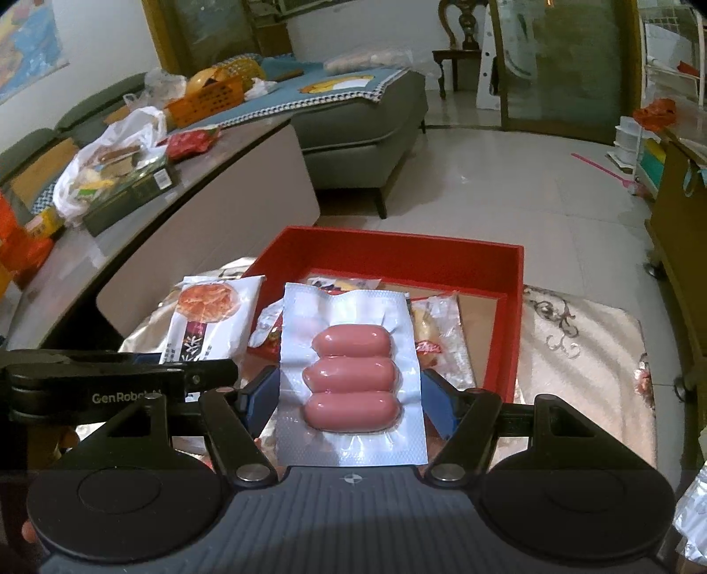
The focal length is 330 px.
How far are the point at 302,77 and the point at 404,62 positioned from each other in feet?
1.855

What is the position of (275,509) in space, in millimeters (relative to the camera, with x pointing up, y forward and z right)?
(-35, 46, -13)

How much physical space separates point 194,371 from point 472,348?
254 mm

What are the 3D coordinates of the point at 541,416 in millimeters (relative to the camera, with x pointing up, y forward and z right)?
(-30, 71, 49)

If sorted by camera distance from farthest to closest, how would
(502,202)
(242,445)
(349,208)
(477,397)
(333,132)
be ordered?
(349,208)
(502,202)
(333,132)
(477,397)
(242,445)

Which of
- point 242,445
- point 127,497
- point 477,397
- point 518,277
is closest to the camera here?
point 127,497

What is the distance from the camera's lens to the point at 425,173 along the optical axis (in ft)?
3.918

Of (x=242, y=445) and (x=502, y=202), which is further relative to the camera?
(x=502, y=202)

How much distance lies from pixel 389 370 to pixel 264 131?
2.102 ft

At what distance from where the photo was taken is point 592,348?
272 millimetres

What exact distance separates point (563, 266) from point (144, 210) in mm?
920

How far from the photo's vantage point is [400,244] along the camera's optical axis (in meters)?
0.360

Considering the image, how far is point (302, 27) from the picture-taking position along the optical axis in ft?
7.699

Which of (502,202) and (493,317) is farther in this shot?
(502,202)

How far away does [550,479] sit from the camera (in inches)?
1.89

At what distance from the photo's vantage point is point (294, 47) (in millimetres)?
2536

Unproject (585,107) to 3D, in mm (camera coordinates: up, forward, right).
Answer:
(991, 1156, 1196)

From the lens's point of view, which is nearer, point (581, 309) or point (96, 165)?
point (581, 309)

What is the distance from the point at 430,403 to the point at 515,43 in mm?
1867

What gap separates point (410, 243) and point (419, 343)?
13.3 cm

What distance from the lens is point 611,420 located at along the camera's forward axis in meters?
0.215

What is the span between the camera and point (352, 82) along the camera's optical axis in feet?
2.460

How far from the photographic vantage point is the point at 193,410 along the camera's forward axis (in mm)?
84
